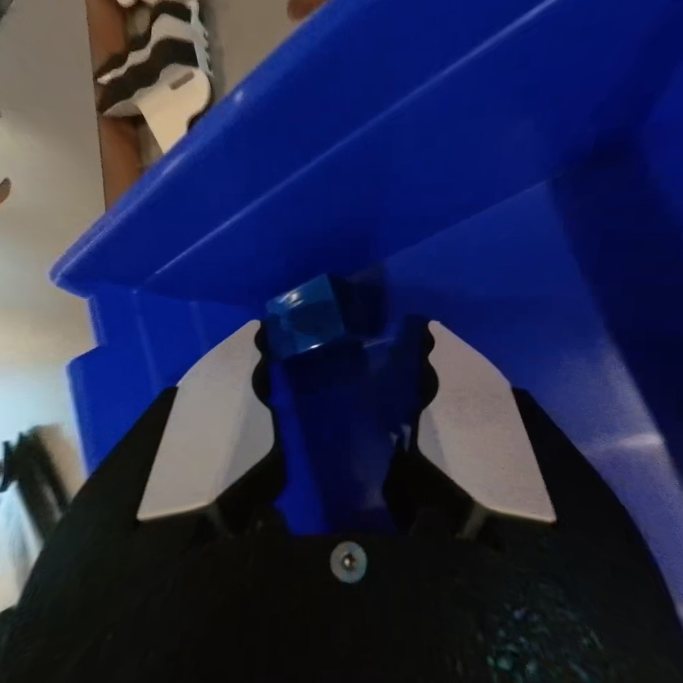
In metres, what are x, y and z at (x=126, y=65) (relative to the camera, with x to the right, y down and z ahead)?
(-0.150, -0.191, 0.222)

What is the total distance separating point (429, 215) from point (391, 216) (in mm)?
19

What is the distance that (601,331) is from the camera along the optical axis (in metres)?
0.12

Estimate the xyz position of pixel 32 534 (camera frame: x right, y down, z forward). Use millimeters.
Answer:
(-244, 153, 249)

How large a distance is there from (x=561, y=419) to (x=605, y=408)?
0.050 feet

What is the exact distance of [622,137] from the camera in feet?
0.37

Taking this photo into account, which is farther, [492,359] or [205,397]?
[492,359]

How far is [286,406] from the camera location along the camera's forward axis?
0.18 meters

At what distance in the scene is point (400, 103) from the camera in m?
0.08

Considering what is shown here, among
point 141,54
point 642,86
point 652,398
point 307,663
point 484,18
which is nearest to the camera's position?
point 307,663

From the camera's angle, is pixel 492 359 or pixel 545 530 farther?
pixel 492 359

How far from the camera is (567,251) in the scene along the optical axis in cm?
12.7

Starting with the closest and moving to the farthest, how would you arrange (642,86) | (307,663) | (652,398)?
(307,663)
(642,86)
(652,398)

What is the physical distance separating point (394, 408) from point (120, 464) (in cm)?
11.7

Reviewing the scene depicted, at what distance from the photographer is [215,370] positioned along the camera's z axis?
9.6 centimetres

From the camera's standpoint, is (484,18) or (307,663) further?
(484,18)

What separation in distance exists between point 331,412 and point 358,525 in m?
0.06

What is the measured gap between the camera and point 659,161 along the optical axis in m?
0.11

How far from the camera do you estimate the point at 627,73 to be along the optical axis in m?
0.09

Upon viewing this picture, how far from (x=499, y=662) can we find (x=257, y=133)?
11.2 cm

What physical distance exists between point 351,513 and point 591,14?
0.20m

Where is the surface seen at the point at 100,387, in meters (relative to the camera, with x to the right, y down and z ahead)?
(-0.083, 0.016, 0.109)

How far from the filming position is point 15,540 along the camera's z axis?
0.27 metres
